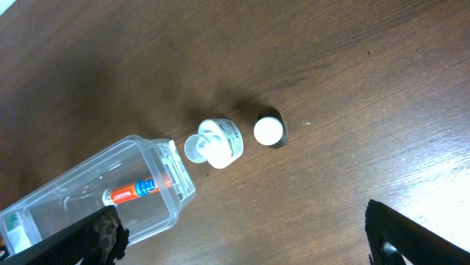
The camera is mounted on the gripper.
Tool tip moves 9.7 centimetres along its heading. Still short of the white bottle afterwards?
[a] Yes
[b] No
[a]
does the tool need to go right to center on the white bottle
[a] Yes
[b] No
[b]
